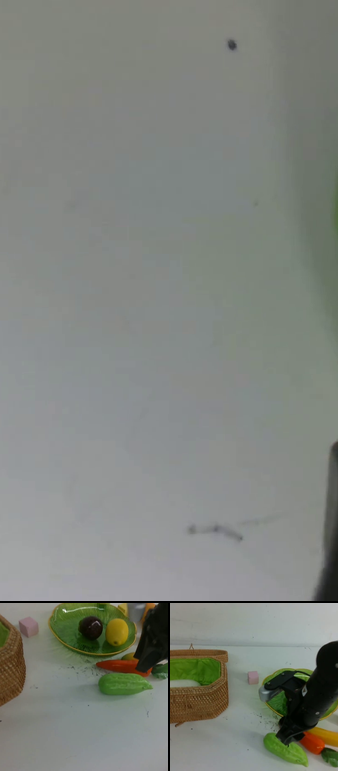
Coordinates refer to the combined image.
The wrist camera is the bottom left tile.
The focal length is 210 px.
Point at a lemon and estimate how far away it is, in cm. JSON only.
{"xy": [117, 631], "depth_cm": 56.0}
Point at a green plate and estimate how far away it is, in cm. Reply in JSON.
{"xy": [56, 629], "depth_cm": 58.1}
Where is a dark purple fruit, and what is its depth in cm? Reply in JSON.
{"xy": [91, 624], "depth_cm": 55.4}
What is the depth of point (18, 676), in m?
0.410
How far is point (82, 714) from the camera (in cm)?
45.6
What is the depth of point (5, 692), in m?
0.404
